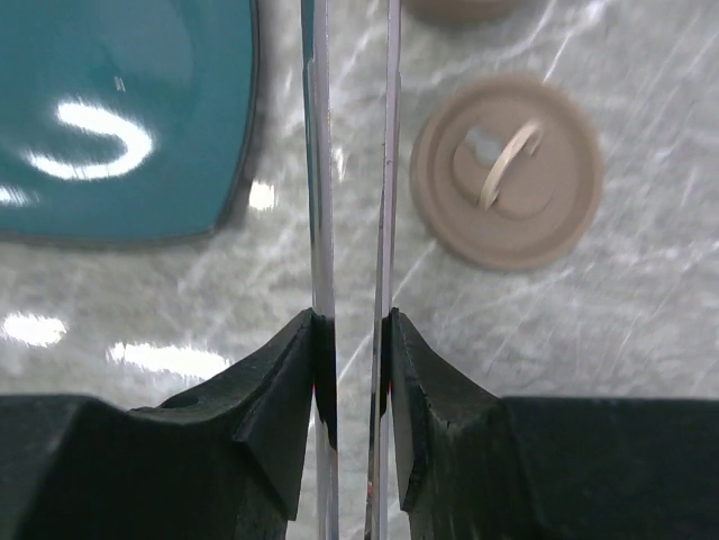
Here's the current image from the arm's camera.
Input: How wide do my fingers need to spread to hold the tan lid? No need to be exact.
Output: The tan lid measures 114mm across.
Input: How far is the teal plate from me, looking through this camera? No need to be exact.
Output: The distance between the lens and the teal plate is 237mm.
